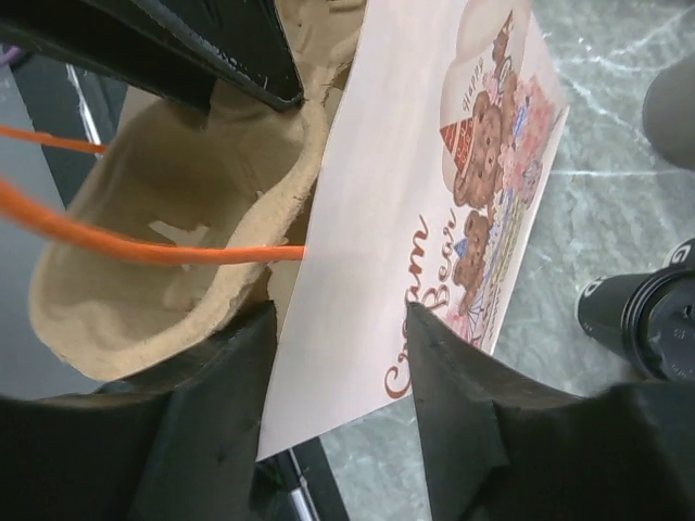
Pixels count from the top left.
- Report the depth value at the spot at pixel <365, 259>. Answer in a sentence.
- That's 128 millimetres.
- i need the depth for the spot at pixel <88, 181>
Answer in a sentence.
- I'd say 159 millimetres.
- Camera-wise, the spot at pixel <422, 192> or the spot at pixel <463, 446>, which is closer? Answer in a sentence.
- That's the spot at pixel <463, 446>.
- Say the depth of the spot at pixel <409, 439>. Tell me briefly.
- About 410 millimetres.
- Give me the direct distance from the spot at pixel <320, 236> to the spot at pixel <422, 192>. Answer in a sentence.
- It comes to 51 millimetres.
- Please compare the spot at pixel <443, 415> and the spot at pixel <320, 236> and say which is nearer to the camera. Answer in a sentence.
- The spot at pixel <443, 415> is the nearer one.
